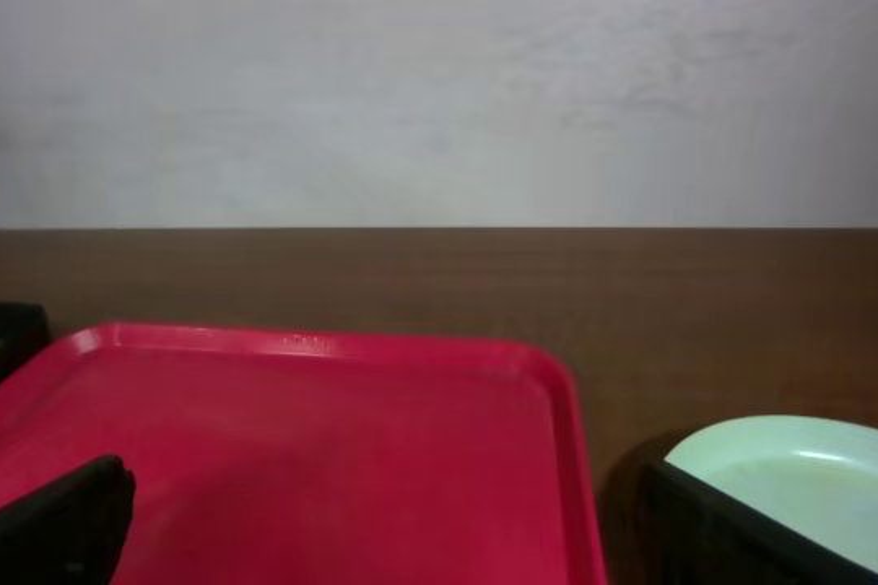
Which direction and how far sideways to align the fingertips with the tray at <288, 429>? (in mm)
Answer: Left 62 millimeters
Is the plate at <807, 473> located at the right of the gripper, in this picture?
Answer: Yes
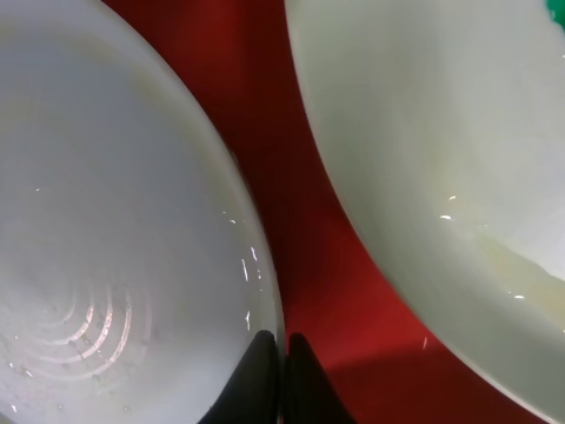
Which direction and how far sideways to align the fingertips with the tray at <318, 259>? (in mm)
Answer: Right 11 millimeters
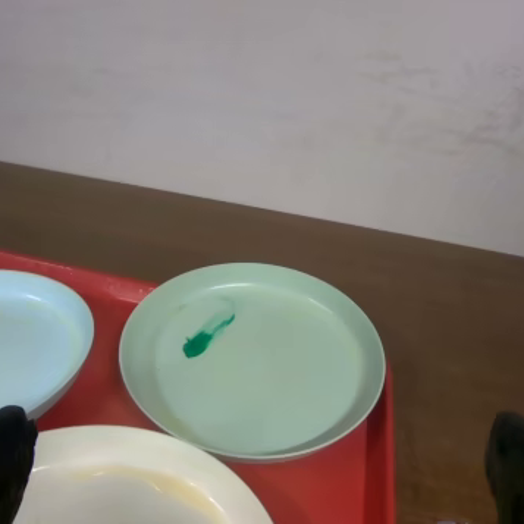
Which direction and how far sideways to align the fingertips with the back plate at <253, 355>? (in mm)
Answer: Left 4 millimeters
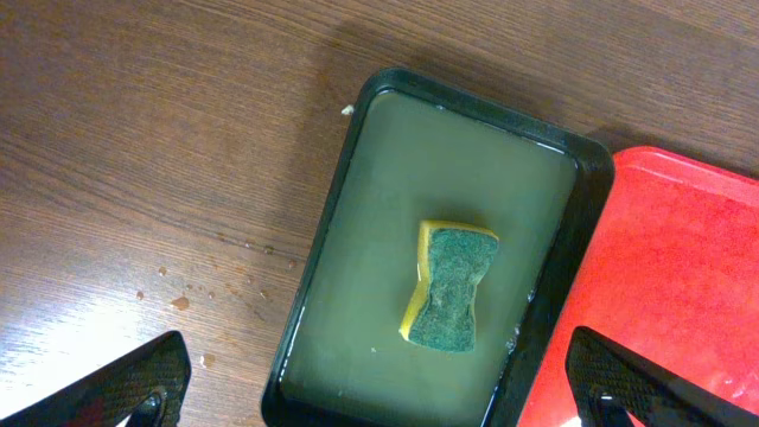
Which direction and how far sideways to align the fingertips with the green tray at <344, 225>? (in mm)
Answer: Left 29 millimeters
